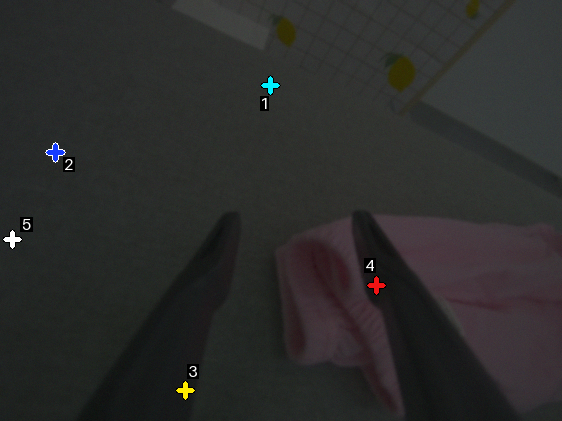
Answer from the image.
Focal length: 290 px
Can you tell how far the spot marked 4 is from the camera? The z-distance from the camera to the spot marked 4 is 0.081 meters.
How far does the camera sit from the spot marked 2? Along the camera's viewing axis, the spot marked 2 is 0.149 meters out.
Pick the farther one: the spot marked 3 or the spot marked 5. Comparing the spot marked 5 and the spot marked 3, the more distant object is the spot marked 5.
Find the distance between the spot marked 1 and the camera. The spot marked 1 appears at a camera distance of 0.250 meters.
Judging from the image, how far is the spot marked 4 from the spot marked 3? The distance of the spot marked 4 from the spot marked 3 is about 0.055 meters.
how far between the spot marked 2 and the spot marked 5 Straight-line distance, the spot marked 2 to the spot marked 5: 0.051 meters.
